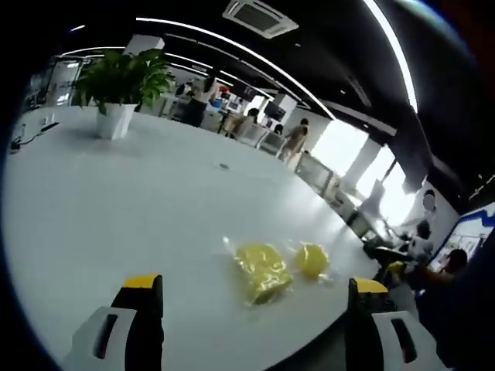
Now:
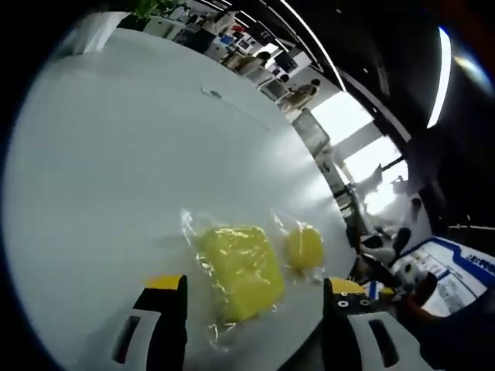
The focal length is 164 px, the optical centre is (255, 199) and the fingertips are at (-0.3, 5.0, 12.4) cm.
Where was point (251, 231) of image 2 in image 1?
[264, 246]
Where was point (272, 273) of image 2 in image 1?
[282, 276]
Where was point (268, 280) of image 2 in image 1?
[279, 280]
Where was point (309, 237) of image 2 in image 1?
[312, 251]
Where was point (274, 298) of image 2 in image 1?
[285, 292]
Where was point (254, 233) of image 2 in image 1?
[266, 247]
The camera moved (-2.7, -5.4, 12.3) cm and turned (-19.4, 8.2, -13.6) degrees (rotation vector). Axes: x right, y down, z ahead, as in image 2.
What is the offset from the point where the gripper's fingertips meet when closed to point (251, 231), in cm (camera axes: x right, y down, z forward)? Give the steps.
In image 1: (264, 246)
Lens distortion: small
With the camera's turn undone = (264, 246) rotated by (19.4, -8.2, 13.6) degrees = (236, 188)
Disparity in y = 188 − 231 = -43 px
Pixels from centre = 188 − 199 = -11 px
Depth = (focal length × move down − pixels from centre × move ahead) / disparity = (164 × (-5.4) − (-11) × 12.3) / (-43) = (-885.6 − (-135.3)) / (-43) = -750.3 / (-43) = 17.4 cm
Right of the camera = (x − centre x) × depth / focal length = (251 − 255) × 17.4 / 164 = -0.4 cm
Down from the camera = (y − centre y) × depth / focal length = (231 − 199) × 17.4 / 164 = 3.4 cm
From the fingertips = (right, down, depth) − fingertips = (-0.4, 3.4, 17.4) − (-0.3, 5.0, 12.4) = (-0.1, -1.6, 5.0) cm
If I closed now, would that point be between the fingertips? no
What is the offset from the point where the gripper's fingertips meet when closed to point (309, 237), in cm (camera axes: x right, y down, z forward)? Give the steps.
In image 1: (312, 251)
Lens distortion: too large to triangulate
Estimated depth ≈ 26.7 cm
Right of the camera ≈ 9.3 cm
Down from the camera ≈ 6.5 cm
From the fingertips = (right, down, depth) − fingertips = (9.3, 6.5, 26.7) − (-0.3, 5.0, 12.4) = (9.6, 1.5, 14.3) cm
If I closed now, would that point be between the fingertips? no
